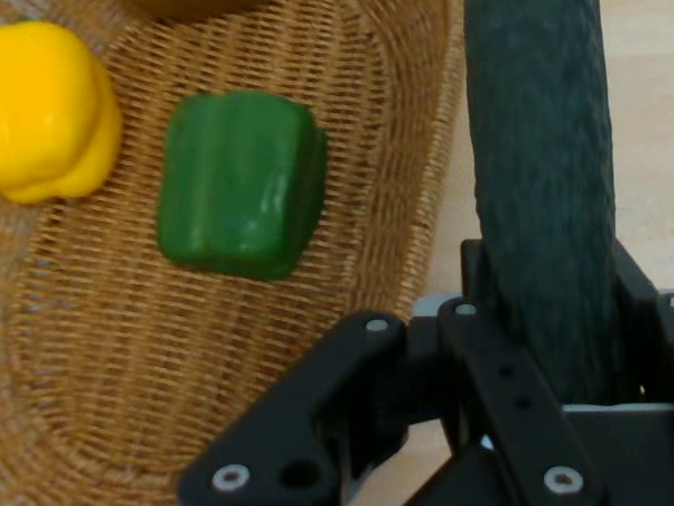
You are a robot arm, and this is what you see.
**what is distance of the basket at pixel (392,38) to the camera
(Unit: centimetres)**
40.3

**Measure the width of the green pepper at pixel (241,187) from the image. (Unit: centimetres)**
7.4

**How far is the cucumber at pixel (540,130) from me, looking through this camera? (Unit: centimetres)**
15.2

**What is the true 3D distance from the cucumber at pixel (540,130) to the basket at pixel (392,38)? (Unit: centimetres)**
26.3

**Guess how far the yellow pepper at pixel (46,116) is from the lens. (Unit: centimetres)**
34.8

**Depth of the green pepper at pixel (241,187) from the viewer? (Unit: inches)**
12.8

